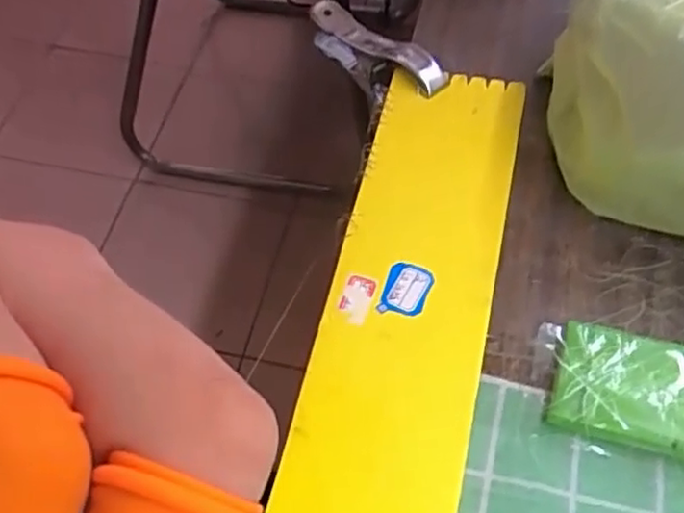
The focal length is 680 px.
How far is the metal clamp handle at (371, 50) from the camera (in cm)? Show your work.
Edges: (311, 7), (447, 84)
Actual size: about 10.0 cm
Size in pixels = sqrt((447 - 311)^2 + (84 - 7)^2) = 156 px
Depth = focal length * actual size / size in pixels = 680 * 10.0 / 156 = 43.6 cm
